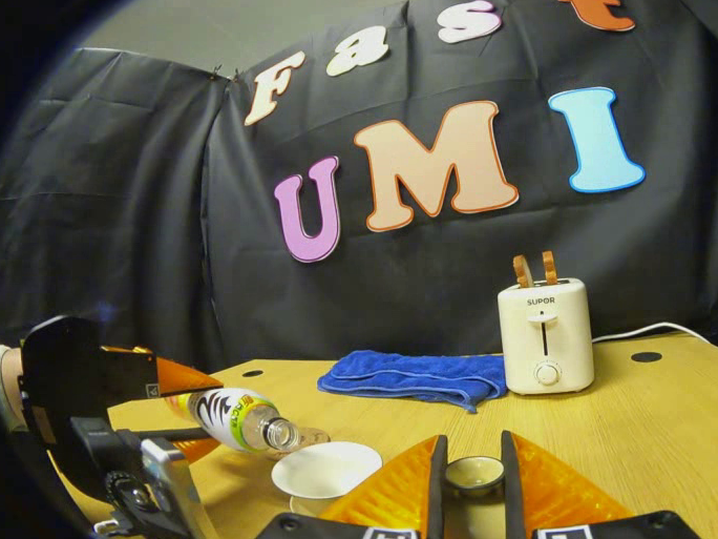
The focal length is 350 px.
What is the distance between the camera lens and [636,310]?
1.572ft

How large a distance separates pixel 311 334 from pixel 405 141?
2.161ft

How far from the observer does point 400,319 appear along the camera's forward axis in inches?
33.02

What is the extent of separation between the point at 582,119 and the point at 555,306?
549 mm

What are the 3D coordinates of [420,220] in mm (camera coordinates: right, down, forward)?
(145, -137, 805)

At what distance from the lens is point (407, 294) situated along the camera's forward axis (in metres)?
0.82

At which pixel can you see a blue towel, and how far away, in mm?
(415, 377), 501 mm

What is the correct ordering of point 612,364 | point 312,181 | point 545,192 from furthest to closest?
1. point 312,181
2. point 545,192
3. point 612,364

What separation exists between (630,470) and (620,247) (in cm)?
50.9

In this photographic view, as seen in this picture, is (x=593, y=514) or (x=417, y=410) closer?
(x=593, y=514)

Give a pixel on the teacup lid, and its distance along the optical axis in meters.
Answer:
(476, 475), 0.104 meters

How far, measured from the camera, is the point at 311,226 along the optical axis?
989 millimetres

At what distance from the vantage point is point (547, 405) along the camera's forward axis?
1.132 feet

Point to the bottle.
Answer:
(243,421)

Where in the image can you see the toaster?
(545, 335)

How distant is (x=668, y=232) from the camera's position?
0.42 m

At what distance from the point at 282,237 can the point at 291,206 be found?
0.11 m

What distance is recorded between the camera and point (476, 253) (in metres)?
0.73

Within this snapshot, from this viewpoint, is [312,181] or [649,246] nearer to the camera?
[649,246]

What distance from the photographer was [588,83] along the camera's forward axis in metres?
0.56

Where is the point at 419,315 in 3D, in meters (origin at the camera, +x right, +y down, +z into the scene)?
(0.147, 0.129, 0.813)
